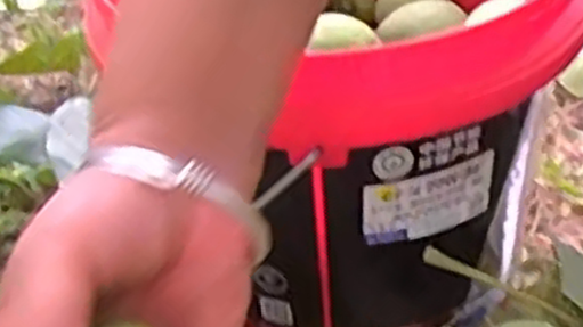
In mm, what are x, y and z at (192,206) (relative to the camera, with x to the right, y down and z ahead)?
(-31, 13, 265)

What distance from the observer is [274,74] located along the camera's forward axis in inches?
11.35

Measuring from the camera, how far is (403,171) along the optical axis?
421 mm

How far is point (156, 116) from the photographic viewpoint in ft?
0.884

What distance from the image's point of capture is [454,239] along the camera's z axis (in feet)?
1.524

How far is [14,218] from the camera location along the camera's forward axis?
2.115ft

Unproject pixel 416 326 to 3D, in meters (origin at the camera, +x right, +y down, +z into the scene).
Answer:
(0.071, 0.094, 0.506)

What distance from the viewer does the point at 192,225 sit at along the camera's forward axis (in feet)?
0.874

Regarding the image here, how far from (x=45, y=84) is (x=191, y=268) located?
0.683 metres

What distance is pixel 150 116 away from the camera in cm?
26.9

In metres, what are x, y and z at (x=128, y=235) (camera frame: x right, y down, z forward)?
(-0.046, 0.020, 0.243)

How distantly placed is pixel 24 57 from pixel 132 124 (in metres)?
0.566

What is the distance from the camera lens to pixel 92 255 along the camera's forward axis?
0.761 ft

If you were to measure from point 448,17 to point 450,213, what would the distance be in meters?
0.135

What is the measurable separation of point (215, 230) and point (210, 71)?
5.0 cm

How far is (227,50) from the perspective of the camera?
0.910 ft
